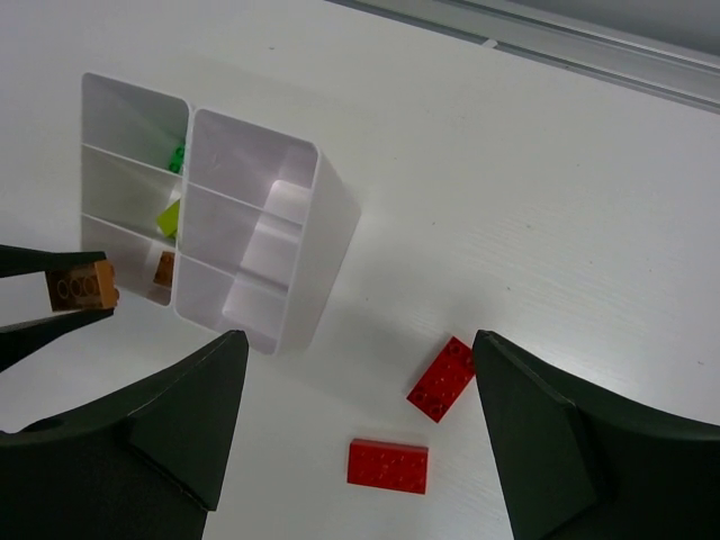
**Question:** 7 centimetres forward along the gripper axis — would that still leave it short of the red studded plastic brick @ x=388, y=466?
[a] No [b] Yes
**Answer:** a

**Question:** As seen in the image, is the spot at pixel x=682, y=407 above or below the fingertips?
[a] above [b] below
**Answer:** b

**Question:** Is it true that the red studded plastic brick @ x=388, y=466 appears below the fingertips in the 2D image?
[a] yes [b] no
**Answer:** a

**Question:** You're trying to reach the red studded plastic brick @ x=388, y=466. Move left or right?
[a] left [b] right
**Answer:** b

